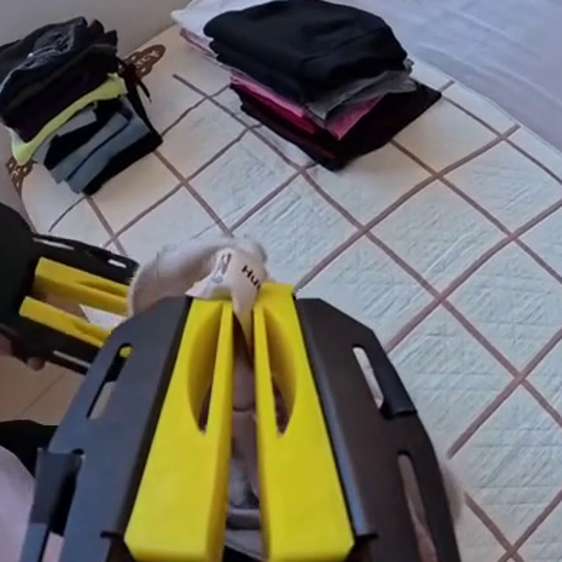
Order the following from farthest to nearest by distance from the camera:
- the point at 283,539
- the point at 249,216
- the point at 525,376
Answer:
the point at 249,216 → the point at 525,376 → the point at 283,539

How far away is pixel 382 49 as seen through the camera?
0.599m

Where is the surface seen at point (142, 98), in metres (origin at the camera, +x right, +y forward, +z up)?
(-0.336, 0.924, 0.466)

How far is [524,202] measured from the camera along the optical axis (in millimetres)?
631

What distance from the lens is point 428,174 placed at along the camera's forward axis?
68.3 centimetres

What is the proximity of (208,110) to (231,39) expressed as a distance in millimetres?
203

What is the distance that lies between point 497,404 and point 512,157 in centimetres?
45.7

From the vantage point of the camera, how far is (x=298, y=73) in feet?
1.901

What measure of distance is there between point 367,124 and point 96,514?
742mm

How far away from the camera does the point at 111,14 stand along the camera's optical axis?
3.123 ft

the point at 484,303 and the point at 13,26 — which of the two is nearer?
the point at 484,303

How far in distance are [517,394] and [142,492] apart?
0.584 metres

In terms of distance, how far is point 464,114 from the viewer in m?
0.732

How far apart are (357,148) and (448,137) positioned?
0.183 metres

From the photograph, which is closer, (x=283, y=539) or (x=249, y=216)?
(x=283, y=539)

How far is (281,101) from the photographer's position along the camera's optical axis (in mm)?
680

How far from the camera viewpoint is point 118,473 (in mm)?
63

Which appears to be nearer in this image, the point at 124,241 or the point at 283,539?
the point at 283,539

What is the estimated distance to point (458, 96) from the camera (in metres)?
0.754

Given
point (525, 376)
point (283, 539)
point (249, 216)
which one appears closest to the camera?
point (283, 539)

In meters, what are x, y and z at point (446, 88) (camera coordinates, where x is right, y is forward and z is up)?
(0.349, 0.768, 0.410)

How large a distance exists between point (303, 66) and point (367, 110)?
0.158m

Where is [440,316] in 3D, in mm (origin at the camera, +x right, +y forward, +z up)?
(239, 572, -48)
